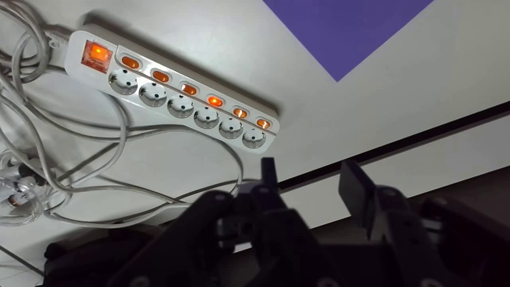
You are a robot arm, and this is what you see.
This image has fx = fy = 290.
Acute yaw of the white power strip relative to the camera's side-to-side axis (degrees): 29
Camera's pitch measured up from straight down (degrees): 35
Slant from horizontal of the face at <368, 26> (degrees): 1
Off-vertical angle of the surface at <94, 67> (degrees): 84
